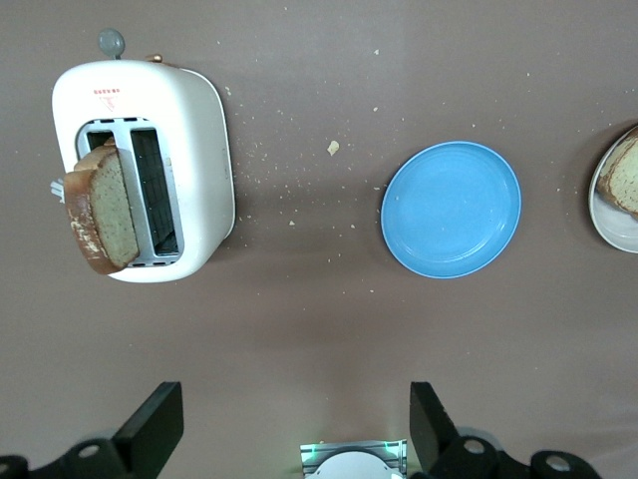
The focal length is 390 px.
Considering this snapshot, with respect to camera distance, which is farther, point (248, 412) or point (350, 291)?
point (248, 412)

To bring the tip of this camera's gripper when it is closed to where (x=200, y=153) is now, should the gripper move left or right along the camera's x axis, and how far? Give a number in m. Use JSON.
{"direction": "left", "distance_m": 0.115}

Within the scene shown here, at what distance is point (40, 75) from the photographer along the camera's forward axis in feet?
1.61

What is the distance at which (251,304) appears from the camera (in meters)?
0.61

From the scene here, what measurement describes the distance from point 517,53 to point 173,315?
2.031 ft

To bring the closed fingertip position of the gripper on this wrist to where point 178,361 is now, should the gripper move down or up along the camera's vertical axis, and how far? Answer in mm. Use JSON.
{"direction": "down", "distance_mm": 133}

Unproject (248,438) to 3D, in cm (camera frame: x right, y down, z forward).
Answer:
(-13.4, 35.3, 69.8)

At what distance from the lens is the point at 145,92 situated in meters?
0.35

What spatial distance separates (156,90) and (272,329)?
0.40 metres

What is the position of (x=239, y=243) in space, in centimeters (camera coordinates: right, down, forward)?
(-12.2, 0.0, 57.3)

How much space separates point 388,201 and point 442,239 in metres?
0.10

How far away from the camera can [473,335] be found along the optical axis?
25.04 inches

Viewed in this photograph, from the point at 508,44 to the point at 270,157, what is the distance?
0.34 metres

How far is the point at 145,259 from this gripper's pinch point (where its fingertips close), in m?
0.31

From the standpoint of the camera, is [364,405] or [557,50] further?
[364,405]

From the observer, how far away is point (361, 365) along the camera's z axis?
650mm

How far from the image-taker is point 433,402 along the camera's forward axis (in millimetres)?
130

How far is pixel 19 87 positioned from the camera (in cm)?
49.5

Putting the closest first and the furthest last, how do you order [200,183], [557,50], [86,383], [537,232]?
[200,183], [557,50], [537,232], [86,383]

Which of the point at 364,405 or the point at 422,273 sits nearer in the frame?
the point at 422,273

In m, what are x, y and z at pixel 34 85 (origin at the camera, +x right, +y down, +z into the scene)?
(-0.372, -0.205, 0.494)

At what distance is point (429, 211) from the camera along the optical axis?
55.9cm

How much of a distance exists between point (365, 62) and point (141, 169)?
30.7cm

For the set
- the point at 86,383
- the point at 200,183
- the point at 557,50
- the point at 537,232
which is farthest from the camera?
the point at 86,383

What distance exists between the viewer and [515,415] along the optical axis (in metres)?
0.69

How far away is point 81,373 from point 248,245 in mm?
371

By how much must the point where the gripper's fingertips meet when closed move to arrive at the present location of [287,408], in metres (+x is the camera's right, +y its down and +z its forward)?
(-0.051, 0.227, 0.512)
